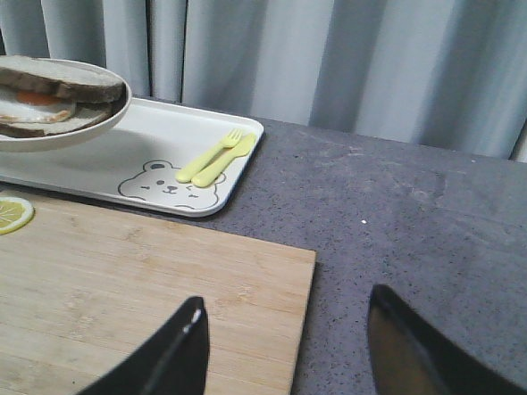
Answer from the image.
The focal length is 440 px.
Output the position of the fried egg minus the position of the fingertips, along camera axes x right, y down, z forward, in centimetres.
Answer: [-26.0, -12.7, 31.8]
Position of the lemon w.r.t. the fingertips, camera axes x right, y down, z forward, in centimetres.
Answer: [-25.4, -2.6, 30.1]
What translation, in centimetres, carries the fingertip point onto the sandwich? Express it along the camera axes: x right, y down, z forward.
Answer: [-23.7, -13.8, 32.6]
